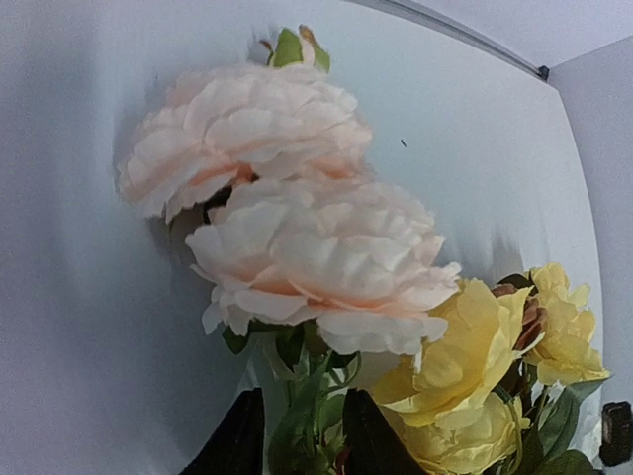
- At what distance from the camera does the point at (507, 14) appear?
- 27.3 centimetres
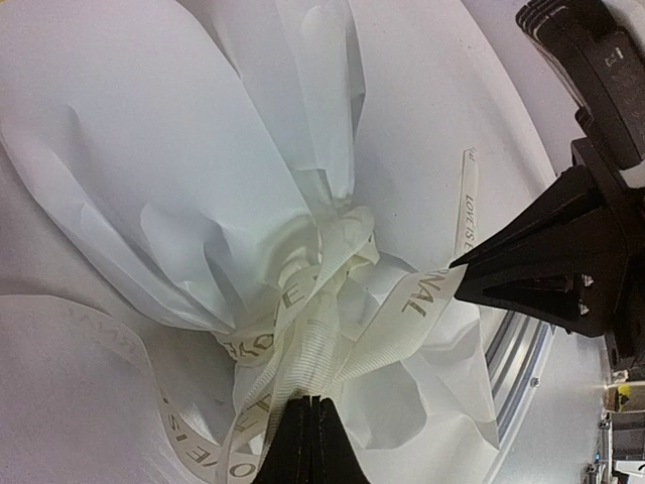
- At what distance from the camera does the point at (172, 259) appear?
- 9.3 centimetres
